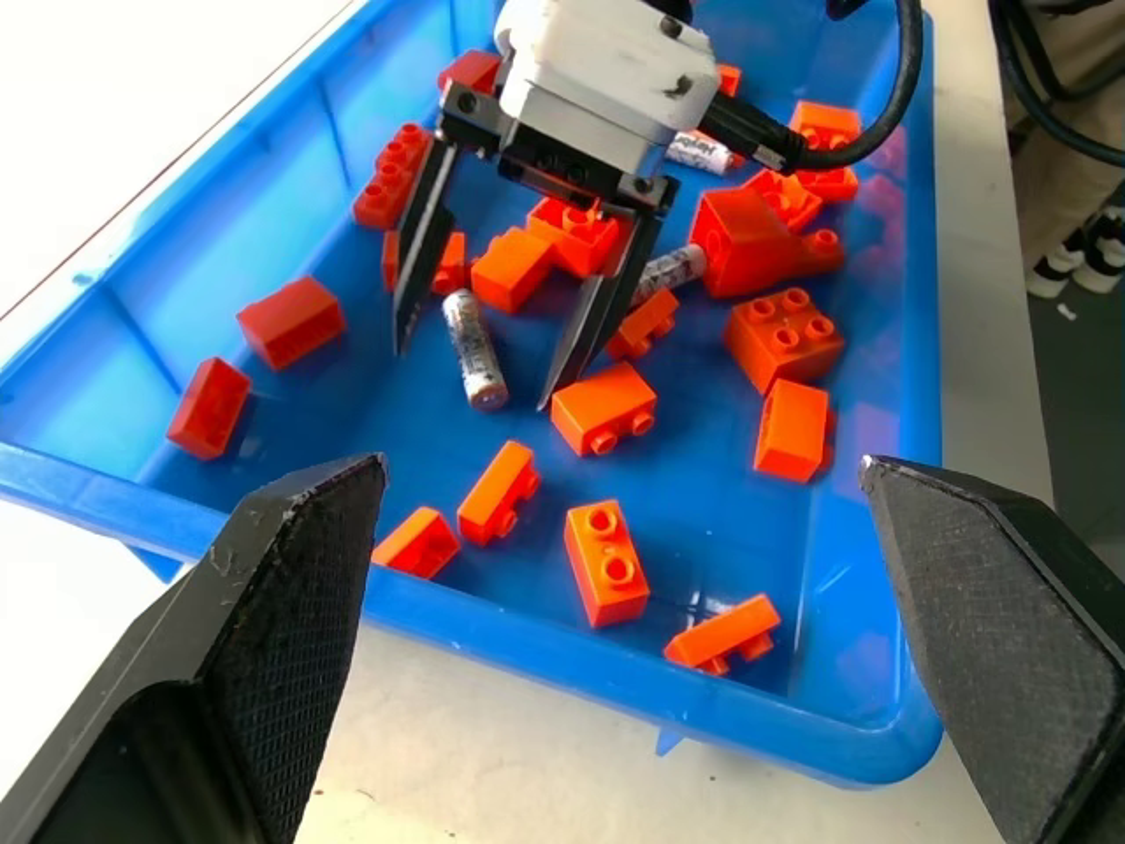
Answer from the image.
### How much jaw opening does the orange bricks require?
Approximately 2.3 centimeters.

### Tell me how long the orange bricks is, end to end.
Approximately 3.2 centimeters.

